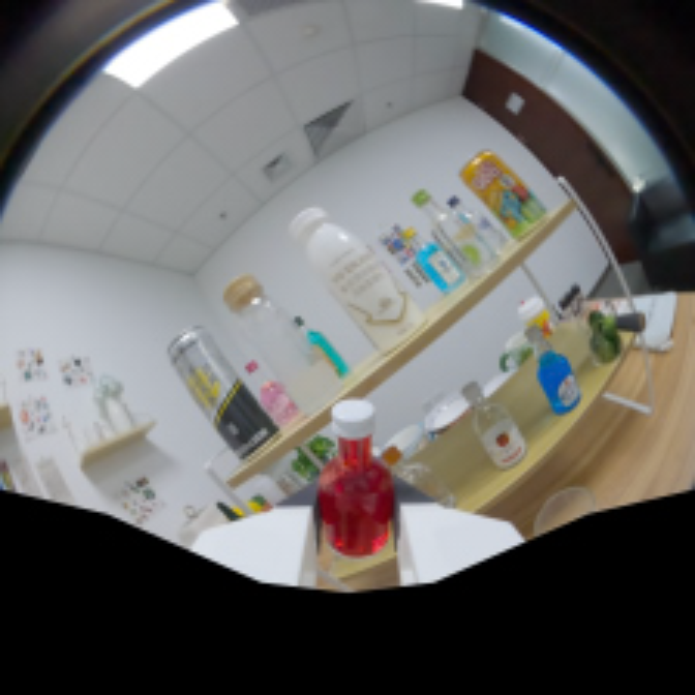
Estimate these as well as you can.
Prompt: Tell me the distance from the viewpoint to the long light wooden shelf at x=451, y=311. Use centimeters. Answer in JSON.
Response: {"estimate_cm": 19}

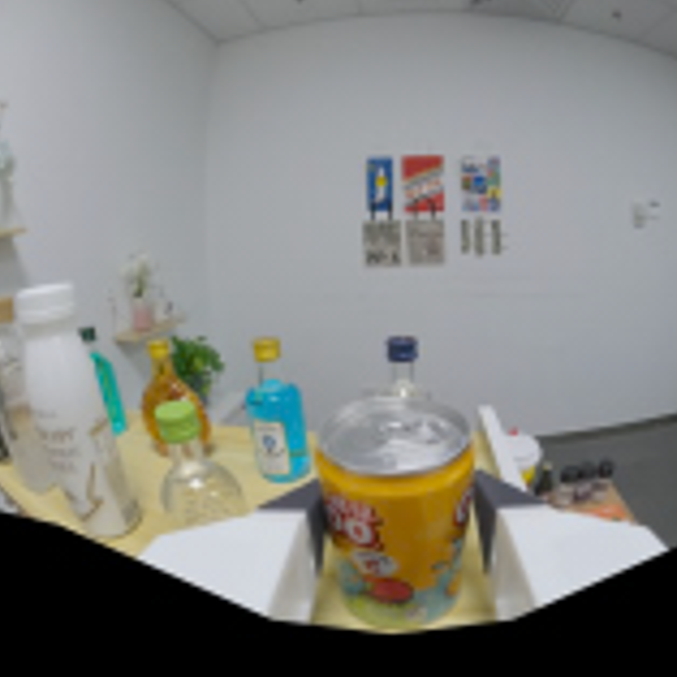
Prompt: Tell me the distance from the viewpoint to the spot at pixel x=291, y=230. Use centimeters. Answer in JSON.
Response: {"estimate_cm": 193}

